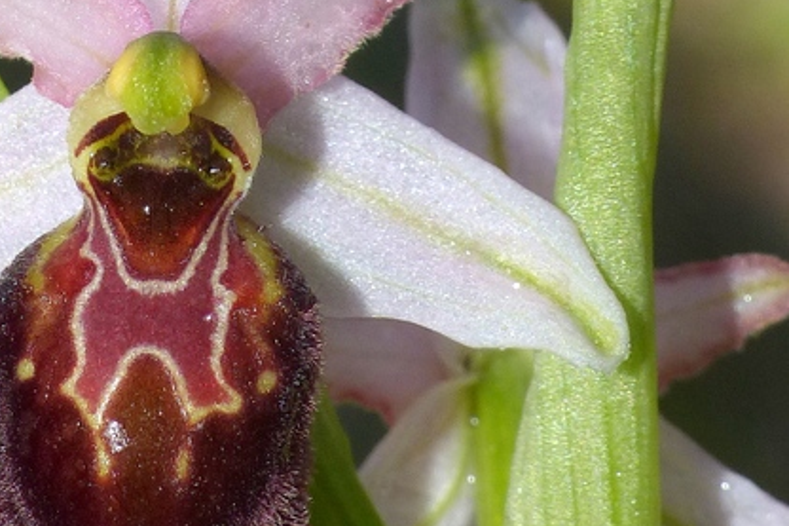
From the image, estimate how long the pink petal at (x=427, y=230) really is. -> 1.0 cm.
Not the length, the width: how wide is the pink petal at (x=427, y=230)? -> 0.5 cm.
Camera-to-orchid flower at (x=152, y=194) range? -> 7.1 cm.
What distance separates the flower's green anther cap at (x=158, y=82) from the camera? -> 7.0 cm.
